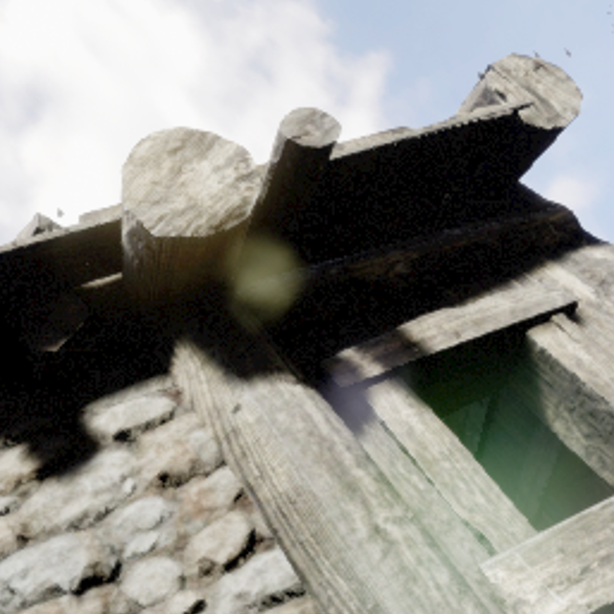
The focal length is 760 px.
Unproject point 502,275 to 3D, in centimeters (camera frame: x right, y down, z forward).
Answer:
(106, -16, 414)

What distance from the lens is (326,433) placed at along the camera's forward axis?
2.85m

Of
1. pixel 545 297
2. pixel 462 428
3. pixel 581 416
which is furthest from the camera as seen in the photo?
pixel 462 428

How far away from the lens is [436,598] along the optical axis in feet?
7.59

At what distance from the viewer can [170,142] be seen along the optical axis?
3154 millimetres

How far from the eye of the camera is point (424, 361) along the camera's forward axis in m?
3.50

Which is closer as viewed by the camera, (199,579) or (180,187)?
(199,579)

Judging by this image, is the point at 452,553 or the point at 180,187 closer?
the point at 452,553

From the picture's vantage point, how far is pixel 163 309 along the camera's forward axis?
345cm

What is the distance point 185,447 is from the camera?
2.99m

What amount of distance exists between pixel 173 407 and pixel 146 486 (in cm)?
41

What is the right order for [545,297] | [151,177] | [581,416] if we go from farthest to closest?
1. [545,297]
2. [581,416]
3. [151,177]

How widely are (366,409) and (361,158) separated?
126cm

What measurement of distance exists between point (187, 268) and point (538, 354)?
5.67ft

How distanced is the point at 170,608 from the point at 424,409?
4.50ft

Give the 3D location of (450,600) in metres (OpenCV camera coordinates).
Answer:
(0.44, 0.91, 2.32)

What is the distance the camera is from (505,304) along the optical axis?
376 cm

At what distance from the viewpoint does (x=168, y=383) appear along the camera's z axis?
3274 mm

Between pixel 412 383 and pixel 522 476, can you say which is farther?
pixel 522 476

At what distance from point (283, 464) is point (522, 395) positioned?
64.3 inches

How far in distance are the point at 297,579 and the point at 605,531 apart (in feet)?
3.70

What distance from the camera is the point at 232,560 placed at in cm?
259

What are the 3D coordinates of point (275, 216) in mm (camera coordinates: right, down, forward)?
(-142, -406, 3513)
